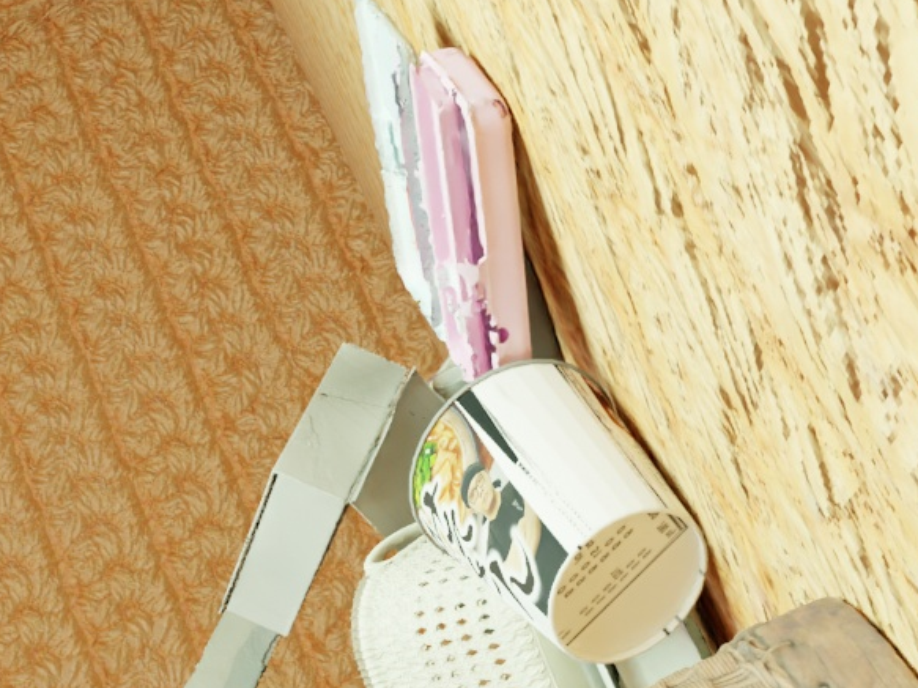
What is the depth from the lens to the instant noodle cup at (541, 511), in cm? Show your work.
Edge pixels: (451, 398), (678, 626)
True size parallel to the image plane ≈ 16.1 cm
Size in pixels = √((678 − 451)² + (626 − 398)²) = 322 px
Focal length ≈ 1440 px
Depth = focal length × true size / size in pixels = 1440 × 16.1 / 322 = 72.0 cm
